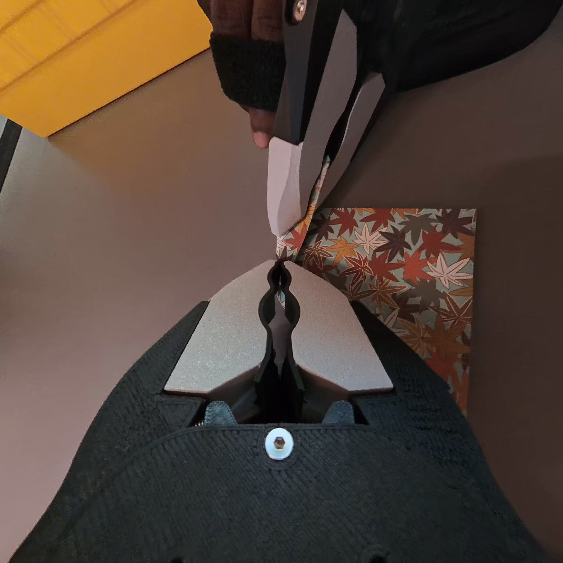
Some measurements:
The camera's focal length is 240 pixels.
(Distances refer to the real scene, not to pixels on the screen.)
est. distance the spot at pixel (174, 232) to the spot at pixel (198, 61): 183 millimetres
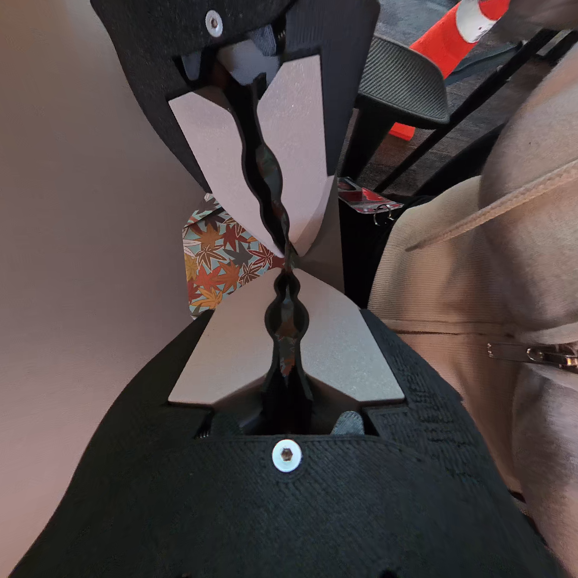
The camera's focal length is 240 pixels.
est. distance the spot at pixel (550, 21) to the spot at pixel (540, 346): 233 millimetres
